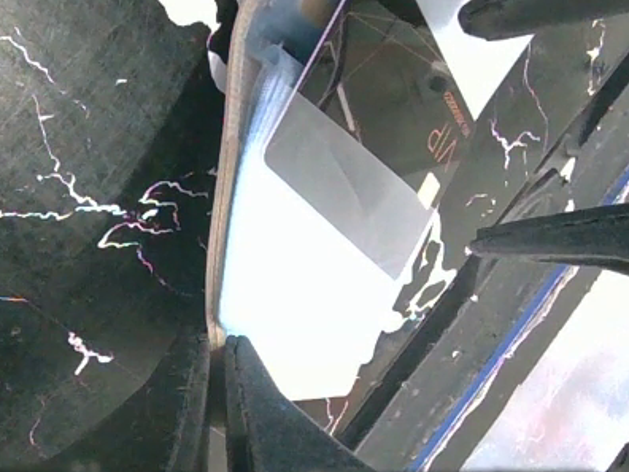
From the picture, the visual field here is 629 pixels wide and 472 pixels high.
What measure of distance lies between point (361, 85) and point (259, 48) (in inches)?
1.07

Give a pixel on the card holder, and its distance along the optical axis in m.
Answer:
(280,305), 0.164 m

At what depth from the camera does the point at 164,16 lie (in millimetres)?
132

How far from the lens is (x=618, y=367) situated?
580mm

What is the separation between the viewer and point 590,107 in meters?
0.312

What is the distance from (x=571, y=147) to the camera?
317 mm

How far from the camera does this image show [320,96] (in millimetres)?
150

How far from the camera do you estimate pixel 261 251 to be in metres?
0.151

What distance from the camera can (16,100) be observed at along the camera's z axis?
0.116m

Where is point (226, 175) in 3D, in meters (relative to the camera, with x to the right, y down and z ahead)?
(-0.018, -0.012, 0.141)

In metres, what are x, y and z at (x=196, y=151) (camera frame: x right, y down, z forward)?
(-0.027, -0.019, 0.152)

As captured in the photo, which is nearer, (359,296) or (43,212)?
(43,212)

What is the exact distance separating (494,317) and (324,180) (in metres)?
0.201

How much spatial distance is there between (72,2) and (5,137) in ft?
0.086

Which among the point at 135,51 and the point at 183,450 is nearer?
the point at 183,450

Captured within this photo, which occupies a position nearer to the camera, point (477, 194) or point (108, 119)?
point (108, 119)

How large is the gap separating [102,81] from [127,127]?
0.012m

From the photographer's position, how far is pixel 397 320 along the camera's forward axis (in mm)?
259
